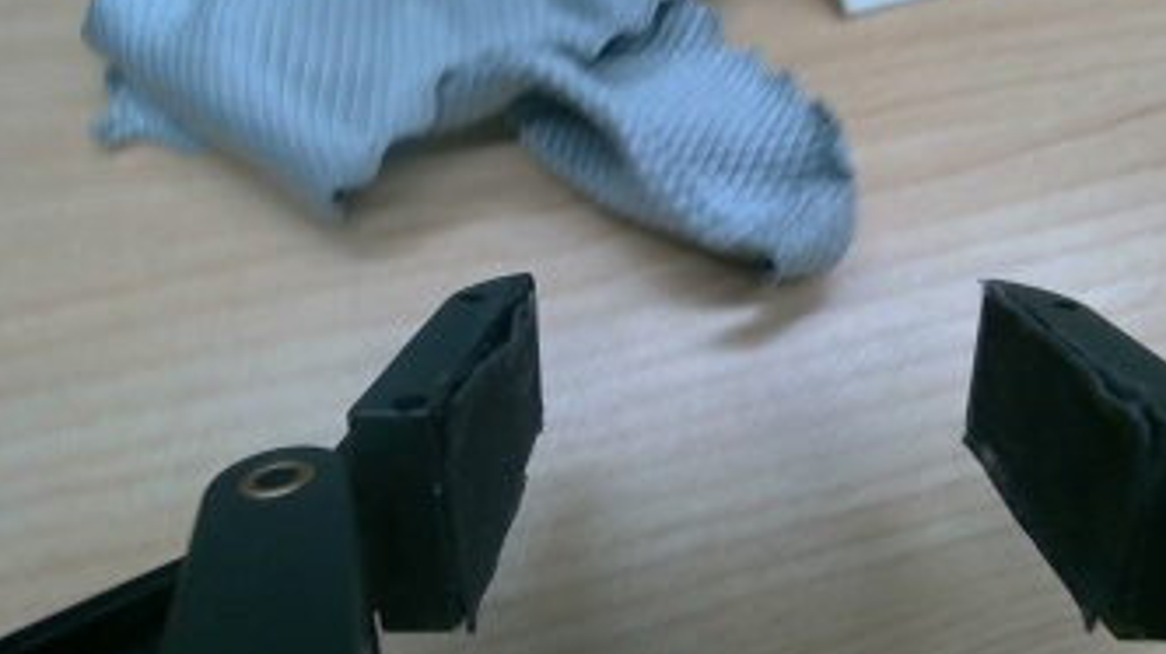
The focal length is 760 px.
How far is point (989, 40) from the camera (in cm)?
17.3
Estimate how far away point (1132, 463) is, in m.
0.067
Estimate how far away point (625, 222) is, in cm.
14.4
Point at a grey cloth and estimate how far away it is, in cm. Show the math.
Position in the image: (344, 12)
Endpoints: (110, 73), (768, 73)
Size in pixels = 768 − 110 = 658 px
Physical size ≈ 13.1 cm
Depth = focal length × physical size / size in pixels = 760 × 13.1 / 658 = 15.1 cm
